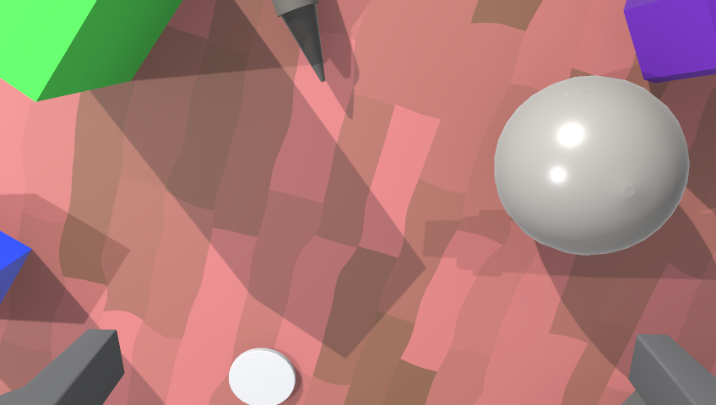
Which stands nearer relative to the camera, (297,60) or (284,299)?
(297,60)

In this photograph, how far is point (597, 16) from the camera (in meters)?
0.139

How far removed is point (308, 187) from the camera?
0.152 metres

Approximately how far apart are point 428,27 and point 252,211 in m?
0.070

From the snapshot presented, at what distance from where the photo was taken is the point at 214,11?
137 mm

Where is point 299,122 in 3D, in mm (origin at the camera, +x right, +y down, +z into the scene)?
(-16, -22, 146)

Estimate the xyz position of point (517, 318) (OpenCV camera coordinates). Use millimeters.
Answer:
(49, 36, 166)

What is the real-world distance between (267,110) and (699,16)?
10.3 centimetres

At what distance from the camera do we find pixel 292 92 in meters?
0.144

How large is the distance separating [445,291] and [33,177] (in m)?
0.123

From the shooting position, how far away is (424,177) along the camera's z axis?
0.497ft

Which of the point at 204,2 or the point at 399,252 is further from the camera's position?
the point at 399,252

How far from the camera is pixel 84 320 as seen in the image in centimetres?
16.3

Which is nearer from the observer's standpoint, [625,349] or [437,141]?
[437,141]

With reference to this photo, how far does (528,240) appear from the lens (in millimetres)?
158

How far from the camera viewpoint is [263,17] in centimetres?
13.8

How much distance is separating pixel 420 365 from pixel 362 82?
9.1cm
